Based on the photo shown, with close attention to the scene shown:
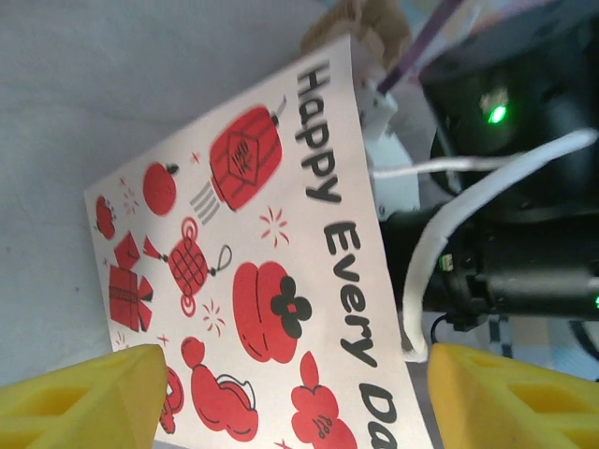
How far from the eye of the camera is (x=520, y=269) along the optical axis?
0.486 ft

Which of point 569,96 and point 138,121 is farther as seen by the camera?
point 138,121

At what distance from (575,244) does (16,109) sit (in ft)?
1.36

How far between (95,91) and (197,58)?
136mm

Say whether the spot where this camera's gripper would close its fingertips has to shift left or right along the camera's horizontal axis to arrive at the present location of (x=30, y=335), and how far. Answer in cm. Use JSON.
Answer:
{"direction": "left", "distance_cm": 21.5}

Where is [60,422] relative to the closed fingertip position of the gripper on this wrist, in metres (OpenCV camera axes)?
(-0.038, -0.003, -0.034)

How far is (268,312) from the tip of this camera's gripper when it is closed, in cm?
9.3

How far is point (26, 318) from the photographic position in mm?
296

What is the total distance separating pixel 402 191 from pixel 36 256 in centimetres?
30.1

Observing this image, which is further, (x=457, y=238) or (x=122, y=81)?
(x=122, y=81)

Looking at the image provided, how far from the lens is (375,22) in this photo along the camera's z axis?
0.50 metres

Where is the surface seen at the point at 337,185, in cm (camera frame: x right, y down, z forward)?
(1.8, -1.7, 15.5)

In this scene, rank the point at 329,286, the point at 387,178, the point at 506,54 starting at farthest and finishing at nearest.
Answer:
the point at 387,178
the point at 329,286
the point at 506,54

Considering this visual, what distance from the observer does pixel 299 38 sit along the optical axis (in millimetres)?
581

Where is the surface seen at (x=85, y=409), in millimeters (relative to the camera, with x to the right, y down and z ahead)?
(-36, 31, 62)

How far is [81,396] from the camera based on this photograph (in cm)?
6.9

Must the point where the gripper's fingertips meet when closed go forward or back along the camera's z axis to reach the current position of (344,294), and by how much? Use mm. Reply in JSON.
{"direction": "forward", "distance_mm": 64}

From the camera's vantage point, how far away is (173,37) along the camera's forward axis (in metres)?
0.44

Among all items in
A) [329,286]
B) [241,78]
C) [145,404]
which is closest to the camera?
[145,404]

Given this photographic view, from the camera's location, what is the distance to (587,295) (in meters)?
0.14

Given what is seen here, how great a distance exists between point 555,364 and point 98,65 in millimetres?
875

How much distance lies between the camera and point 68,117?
1.145 ft

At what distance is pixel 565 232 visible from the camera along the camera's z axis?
0.14m

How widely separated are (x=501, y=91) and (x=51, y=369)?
14.17 inches

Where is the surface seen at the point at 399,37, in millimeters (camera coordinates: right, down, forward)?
(142, -255, 495)
